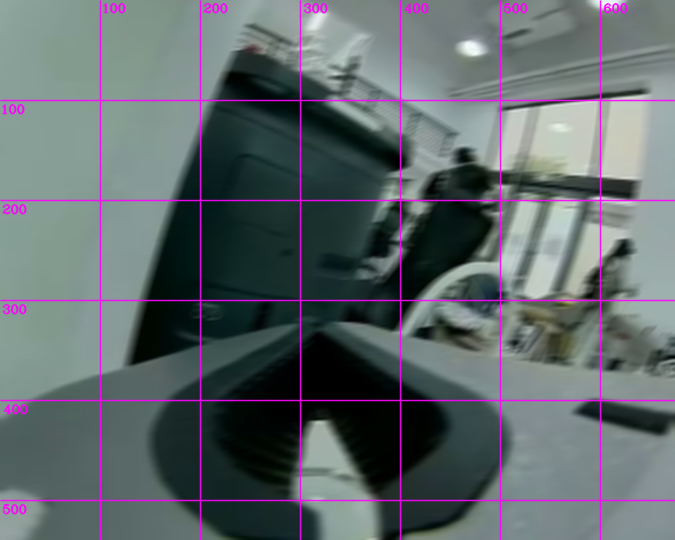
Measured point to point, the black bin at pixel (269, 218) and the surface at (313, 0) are 5.93 m apart.
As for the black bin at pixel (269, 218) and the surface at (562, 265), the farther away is the surface at (562, 265).
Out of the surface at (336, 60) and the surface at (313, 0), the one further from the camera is the surface at (336, 60).
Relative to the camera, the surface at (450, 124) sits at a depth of 5.99 m.
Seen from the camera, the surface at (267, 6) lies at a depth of 3.89 m.
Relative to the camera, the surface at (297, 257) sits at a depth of 0.62 m.
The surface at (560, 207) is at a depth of 4.44 m.
